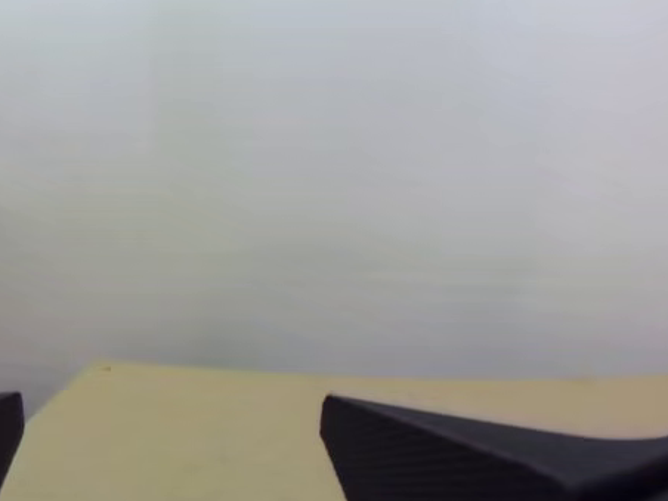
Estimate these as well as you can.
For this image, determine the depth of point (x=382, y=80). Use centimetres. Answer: Around 60.6 cm.
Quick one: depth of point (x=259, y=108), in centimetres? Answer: Around 59.6 cm.
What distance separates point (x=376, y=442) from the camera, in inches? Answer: Around 3.6 in.
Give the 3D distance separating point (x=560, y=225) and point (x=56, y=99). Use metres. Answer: Around 0.683 m.
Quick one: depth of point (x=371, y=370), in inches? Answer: Around 25.5 in.
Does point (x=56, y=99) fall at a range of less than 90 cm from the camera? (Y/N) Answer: Y.
